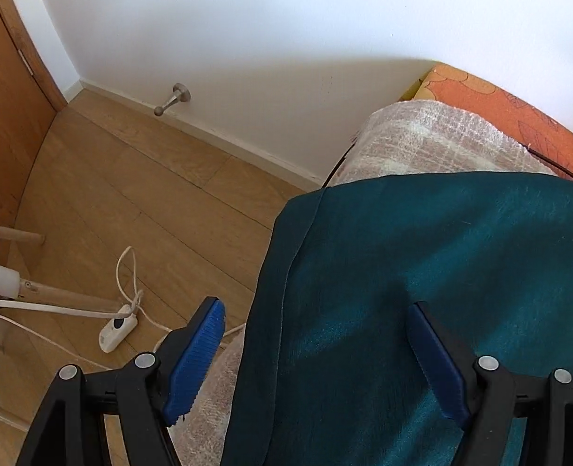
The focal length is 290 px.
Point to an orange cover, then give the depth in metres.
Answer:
[522,104], 0.173 metres

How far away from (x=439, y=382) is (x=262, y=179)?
53.2 cm

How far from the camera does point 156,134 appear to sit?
2.127ft

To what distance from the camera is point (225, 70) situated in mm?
388

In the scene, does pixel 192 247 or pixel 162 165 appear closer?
pixel 192 247

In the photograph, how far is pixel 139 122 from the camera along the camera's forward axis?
67.3 centimetres

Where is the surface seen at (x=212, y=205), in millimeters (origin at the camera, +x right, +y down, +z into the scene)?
(-146, -53, 558)

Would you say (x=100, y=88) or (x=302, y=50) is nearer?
(x=302, y=50)

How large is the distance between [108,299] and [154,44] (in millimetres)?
495

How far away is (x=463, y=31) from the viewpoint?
16.3 cm

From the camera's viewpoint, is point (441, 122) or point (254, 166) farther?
point (254, 166)

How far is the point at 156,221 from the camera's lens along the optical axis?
0.555 metres

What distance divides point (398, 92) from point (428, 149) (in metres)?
0.149

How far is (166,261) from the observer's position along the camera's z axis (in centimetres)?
52.2

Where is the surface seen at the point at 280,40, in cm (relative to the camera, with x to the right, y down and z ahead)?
(-1.1, -22.4, 28.6)

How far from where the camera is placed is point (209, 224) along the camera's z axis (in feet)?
1.788

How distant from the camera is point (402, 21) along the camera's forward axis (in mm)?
190

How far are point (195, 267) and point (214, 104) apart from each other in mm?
299
